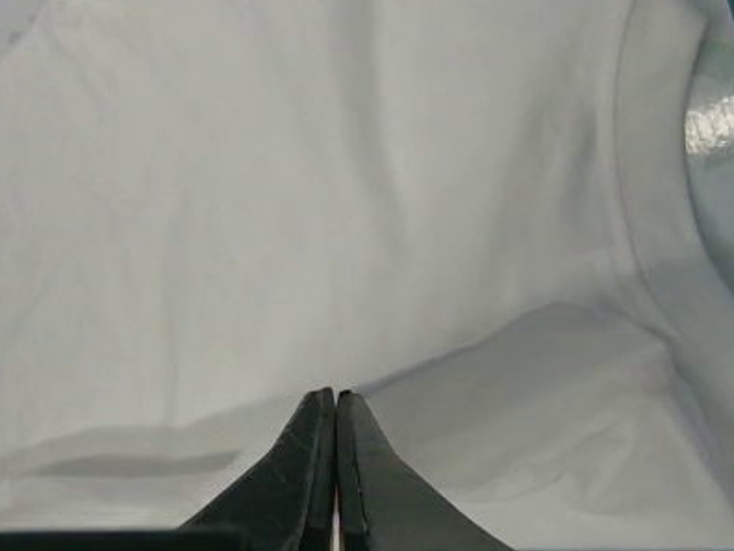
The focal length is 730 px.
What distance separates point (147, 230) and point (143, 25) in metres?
0.107

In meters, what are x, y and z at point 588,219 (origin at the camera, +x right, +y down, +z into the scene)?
(0.080, -0.020, 0.268)

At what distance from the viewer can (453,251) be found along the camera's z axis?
0.300 m

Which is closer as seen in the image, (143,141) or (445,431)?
(445,431)

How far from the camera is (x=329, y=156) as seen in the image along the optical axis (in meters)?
0.324

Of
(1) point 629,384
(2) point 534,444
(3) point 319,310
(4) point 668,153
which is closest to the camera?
(4) point 668,153

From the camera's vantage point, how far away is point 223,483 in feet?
1.337

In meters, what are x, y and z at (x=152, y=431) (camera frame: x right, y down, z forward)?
(-0.130, 0.095, 0.434)

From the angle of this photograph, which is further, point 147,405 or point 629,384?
point 147,405

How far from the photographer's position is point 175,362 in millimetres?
410

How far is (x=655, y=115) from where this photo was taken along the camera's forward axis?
24.9 cm

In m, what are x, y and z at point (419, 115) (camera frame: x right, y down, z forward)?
(0.021, -0.063, 0.297)

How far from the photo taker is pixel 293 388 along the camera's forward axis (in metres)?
0.364

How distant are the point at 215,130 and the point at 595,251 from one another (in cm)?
19.1

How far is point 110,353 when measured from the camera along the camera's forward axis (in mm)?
443

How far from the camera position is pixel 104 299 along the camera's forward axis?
434 mm

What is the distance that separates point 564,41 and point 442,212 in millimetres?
78

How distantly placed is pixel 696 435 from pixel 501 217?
10.6 cm

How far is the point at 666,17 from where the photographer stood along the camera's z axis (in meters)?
0.242

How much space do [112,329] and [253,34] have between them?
20.3cm

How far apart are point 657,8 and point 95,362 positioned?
0.367 metres

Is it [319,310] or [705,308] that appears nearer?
[705,308]

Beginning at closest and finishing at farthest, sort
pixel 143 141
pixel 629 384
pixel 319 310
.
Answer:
pixel 629 384
pixel 319 310
pixel 143 141
